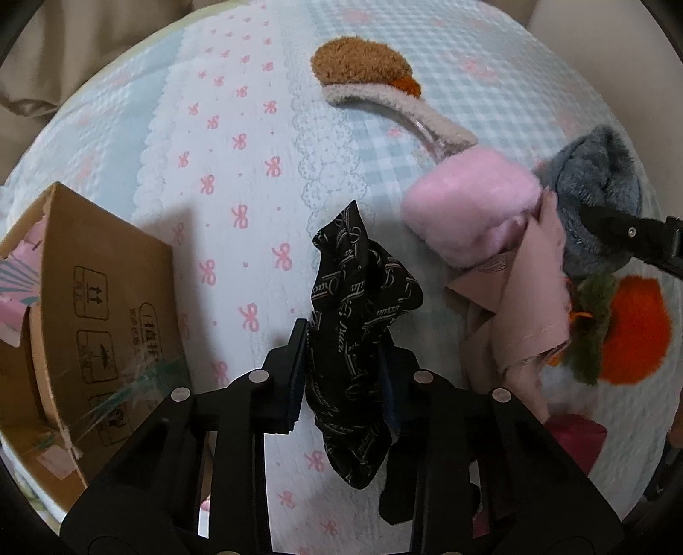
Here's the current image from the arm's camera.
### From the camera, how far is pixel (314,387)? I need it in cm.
The depth is 10 cm.

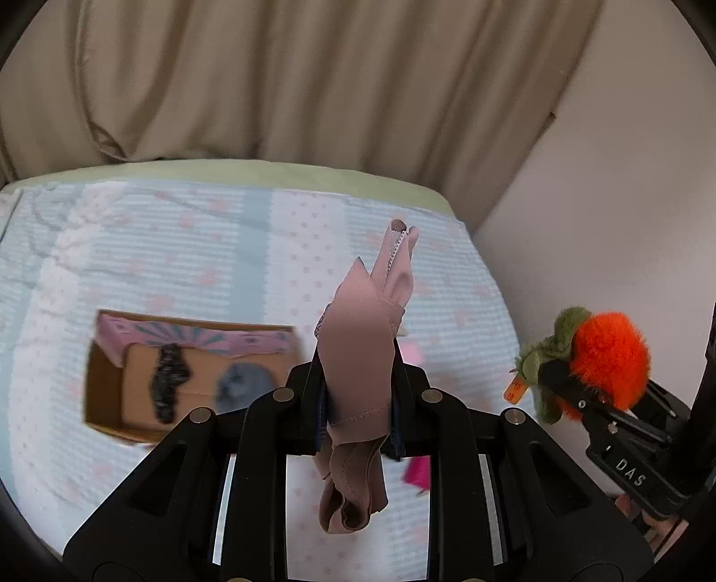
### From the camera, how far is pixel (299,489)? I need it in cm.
The depth is 31 cm.

